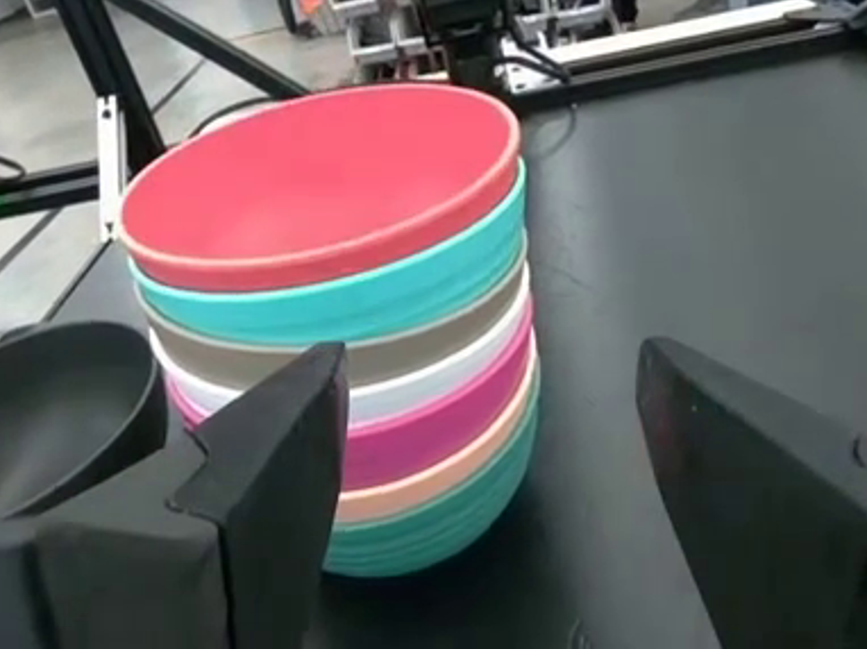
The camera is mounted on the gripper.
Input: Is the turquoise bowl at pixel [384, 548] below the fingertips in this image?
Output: Yes.
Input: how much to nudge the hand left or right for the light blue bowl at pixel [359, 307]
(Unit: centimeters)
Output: The side offset from the fingertips to the light blue bowl at pixel [359, 307] works out to 3.0 cm left.
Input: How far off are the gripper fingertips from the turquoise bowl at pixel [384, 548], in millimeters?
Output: The separation between the fingertips and the turquoise bowl at pixel [384, 548] measures 189 mm.
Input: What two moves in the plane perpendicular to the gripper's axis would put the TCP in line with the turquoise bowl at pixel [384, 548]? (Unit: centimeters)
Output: In the gripper frame, pointing the fingers straight at the turquoise bowl at pixel [384, 548] calls for a shift of 2.5 cm left and 14.6 cm down.
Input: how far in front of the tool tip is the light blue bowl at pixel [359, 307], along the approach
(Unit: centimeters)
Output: To be level with the light blue bowl at pixel [359, 307], the gripper must still advance 10.5 cm.
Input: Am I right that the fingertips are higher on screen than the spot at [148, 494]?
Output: Yes.
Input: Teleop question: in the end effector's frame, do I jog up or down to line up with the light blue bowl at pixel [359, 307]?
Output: To aim directly at the light blue bowl at pixel [359, 307], the end effector must shift, in its own frame, down.
